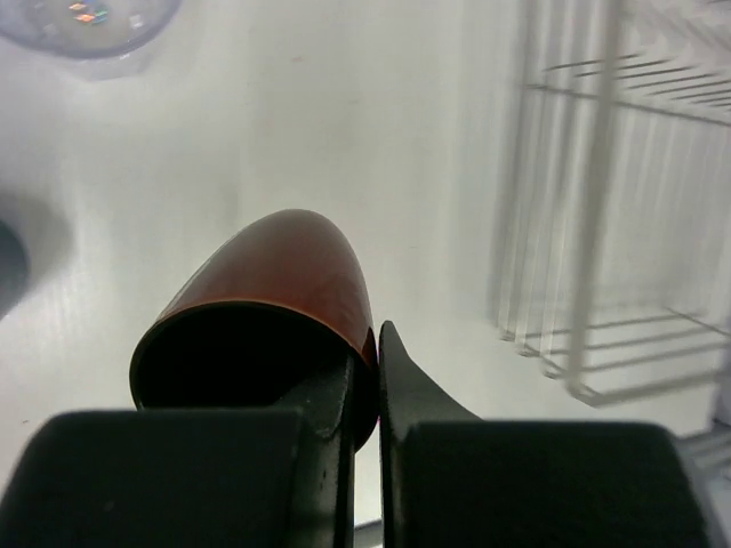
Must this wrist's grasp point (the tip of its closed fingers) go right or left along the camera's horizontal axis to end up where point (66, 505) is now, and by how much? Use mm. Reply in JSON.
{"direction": "left", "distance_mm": 20}

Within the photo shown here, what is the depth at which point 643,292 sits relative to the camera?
1.453ft

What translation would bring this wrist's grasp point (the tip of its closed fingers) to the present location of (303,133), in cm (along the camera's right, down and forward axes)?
(-4.1, -10.7, 12.9)

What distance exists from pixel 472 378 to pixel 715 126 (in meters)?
0.35

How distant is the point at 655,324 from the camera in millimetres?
460

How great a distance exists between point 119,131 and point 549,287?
0.34 m

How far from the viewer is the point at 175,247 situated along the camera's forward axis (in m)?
0.26

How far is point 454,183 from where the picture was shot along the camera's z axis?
330 mm

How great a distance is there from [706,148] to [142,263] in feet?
1.69

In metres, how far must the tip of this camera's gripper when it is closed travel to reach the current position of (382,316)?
0.18

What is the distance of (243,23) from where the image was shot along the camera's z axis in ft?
0.83

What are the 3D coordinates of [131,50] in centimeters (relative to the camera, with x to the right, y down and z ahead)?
(-12.7, -11.9, 23.4)

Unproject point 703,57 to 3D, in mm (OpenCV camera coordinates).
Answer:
(308, -203, 412)

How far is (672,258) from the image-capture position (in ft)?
1.48

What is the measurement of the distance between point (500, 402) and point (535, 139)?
8.78 inches

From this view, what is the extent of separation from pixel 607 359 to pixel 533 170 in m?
0.21

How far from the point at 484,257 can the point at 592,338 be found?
0.16 metres

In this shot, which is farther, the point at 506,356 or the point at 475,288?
the point at 506,356

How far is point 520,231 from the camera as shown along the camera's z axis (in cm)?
36.4

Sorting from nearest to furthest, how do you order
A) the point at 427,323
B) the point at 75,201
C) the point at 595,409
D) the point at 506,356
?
the point at 75,201, the point at 427,323, the point at 506,356, the point at 595,409

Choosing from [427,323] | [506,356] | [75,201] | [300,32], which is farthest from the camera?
[506,356]

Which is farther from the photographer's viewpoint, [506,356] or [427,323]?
[506,356]

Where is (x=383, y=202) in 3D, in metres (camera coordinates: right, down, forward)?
(0.008, -0.050, 0.310)

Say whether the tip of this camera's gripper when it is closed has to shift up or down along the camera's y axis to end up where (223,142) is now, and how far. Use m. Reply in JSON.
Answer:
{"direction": "up", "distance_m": 0.097}

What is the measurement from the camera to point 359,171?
29.8 centimetres

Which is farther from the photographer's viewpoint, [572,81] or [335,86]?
[572,81]

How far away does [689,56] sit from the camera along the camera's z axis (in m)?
0.40
